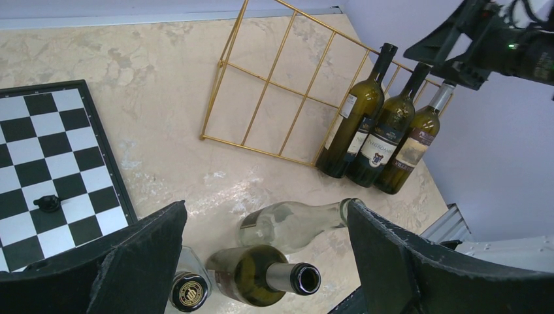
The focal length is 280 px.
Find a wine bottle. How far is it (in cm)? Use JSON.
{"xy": [424, 127], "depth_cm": 62.5}
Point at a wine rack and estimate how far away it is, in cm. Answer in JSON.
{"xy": [241, 144], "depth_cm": 59.3}
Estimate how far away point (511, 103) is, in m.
0.664
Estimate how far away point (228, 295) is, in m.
0.377
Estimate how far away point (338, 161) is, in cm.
60.9
